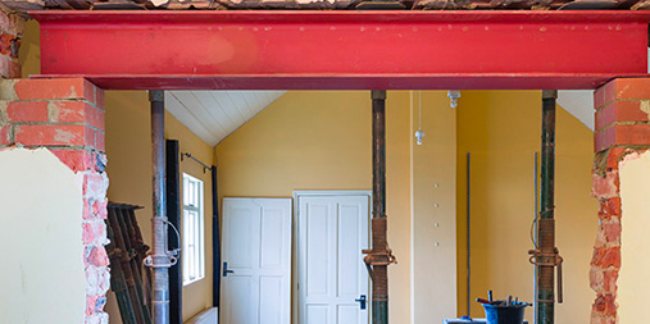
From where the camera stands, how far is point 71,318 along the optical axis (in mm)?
2426

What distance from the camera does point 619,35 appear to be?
95.9 inches

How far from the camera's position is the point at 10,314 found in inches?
95.2

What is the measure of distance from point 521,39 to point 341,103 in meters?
5.48

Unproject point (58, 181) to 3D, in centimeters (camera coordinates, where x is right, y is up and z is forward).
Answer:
(-93, -7, 244)

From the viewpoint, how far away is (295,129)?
25.9 ft

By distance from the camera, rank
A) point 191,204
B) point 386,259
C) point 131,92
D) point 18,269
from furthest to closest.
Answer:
point 191,204
point 131,92
point 386,259
point 18,269

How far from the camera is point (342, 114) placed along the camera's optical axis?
310 inches

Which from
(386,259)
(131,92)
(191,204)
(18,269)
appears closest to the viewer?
(18,269)

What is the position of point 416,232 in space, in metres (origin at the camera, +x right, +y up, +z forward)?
(0.95, -0.74, 7.18)

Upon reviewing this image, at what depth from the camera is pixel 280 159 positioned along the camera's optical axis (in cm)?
786

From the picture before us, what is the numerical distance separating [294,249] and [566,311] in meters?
3.06

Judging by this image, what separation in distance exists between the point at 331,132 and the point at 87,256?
5.55m

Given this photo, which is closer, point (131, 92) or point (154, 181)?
point (154, 181)

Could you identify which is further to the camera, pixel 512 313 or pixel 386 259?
pixel 512 313

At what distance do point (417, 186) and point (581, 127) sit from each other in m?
1.99

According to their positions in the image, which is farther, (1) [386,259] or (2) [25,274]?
(1) [386,259]

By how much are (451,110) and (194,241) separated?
3.01m

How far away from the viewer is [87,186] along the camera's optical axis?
2454 millimetres

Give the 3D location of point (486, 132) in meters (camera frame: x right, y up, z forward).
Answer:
(1.80, 0.33, 7.62)

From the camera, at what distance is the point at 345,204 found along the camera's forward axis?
7.78m

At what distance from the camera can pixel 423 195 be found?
286 inches

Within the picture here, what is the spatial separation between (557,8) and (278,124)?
561 centimetres
